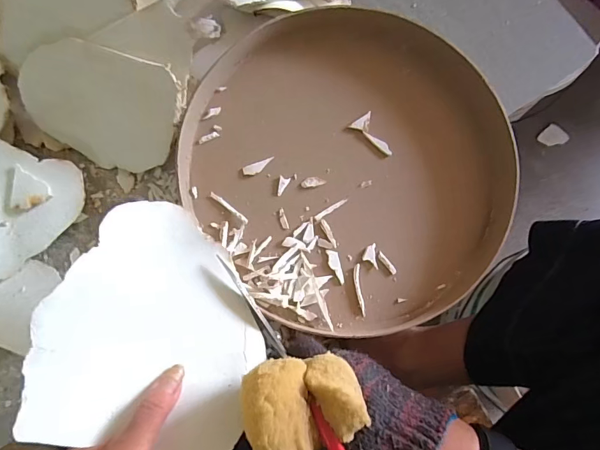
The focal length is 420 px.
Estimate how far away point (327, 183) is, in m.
0.374
